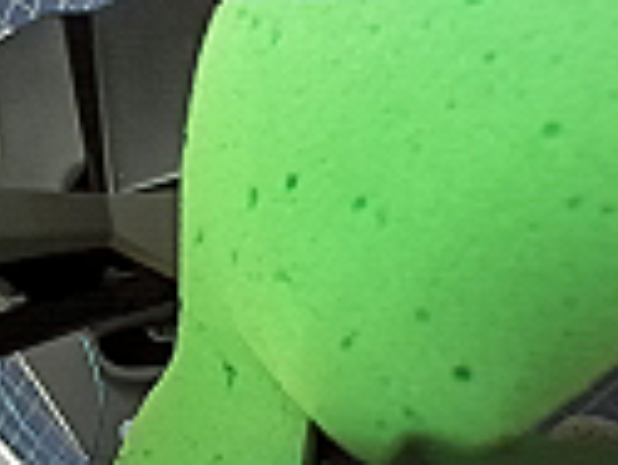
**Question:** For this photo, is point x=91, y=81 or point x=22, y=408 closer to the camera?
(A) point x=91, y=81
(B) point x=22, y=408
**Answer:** (A) point x=91, y=81

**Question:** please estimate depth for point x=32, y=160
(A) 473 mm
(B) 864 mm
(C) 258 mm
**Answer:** (A) 473 mm

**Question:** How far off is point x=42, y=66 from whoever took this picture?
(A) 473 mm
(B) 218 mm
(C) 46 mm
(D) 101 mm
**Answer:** (A) 473 mm

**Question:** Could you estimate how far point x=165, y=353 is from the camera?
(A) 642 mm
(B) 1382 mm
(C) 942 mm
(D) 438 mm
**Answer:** (D) 438 mm

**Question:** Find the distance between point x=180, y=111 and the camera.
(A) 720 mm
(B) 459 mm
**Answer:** (B) 459 mm

